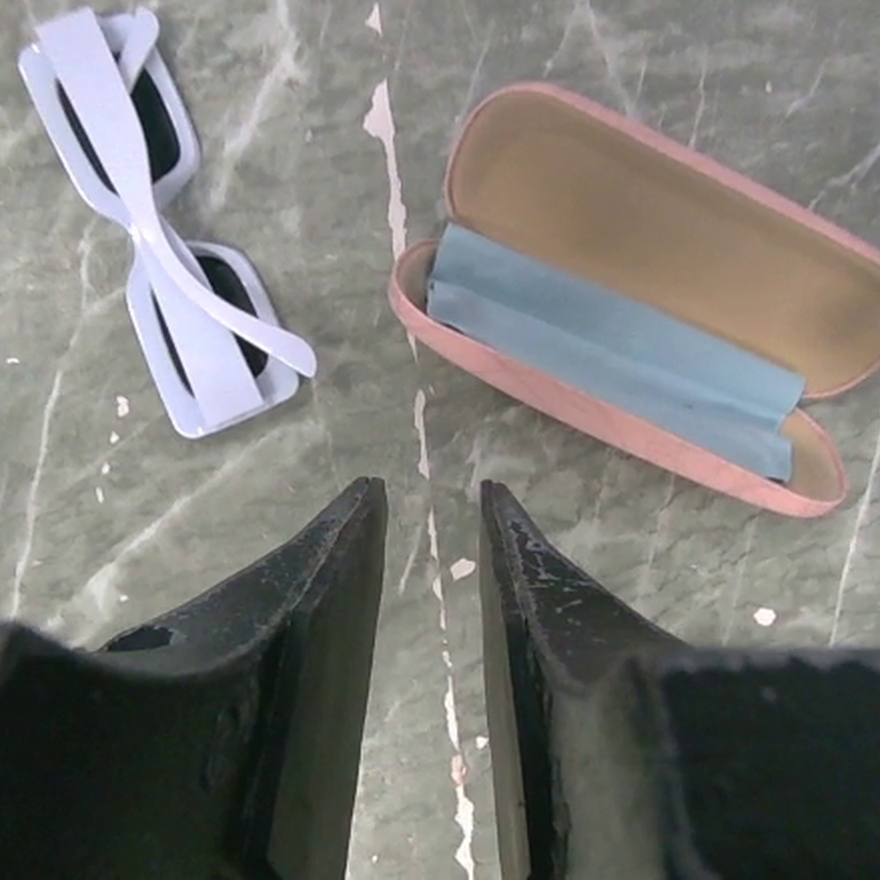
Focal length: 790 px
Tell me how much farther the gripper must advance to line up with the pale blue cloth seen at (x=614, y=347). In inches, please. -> 4.3 in
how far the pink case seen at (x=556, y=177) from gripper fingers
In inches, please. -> 6.1 in
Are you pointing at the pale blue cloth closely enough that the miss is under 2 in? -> No
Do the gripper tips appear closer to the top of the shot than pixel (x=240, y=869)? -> Yes
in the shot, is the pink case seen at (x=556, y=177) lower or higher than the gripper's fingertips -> Higher
